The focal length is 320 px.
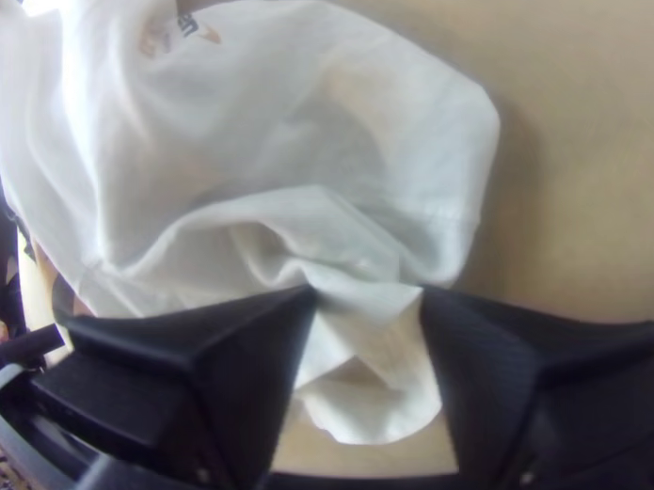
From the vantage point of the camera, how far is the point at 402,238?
4.83 inches

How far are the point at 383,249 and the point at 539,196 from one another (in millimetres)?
75

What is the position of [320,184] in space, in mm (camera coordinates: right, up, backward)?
(-3, 25, -131)

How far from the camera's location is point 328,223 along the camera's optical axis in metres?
0.121

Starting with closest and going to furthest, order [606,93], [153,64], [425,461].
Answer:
1. [606,93]
2. [153,64]
3. [425,461]

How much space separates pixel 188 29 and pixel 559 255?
0.220 meters

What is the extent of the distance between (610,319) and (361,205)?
142 mm

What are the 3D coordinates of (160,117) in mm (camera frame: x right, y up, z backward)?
(-85, 60, -136)

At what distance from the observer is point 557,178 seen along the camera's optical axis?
4.50 inches

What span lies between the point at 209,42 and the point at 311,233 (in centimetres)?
11.0

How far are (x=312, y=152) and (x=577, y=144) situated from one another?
0.120 m

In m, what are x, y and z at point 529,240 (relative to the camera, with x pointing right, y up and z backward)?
(0.090, 0.000, -0.125)

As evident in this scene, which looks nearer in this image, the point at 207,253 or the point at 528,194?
the point at 528,194

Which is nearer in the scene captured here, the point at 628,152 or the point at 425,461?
the point at 628,152

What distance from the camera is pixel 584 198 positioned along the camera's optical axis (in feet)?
0.365

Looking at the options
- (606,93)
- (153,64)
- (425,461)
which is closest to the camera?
(606,93)

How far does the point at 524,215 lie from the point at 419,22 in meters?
0.103

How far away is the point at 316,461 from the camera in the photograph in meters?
0.197

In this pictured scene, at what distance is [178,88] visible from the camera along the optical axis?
0.136 meters

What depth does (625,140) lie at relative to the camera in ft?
0.318

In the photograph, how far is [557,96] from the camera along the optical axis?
0.106m

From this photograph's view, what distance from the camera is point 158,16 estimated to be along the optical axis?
0.133m
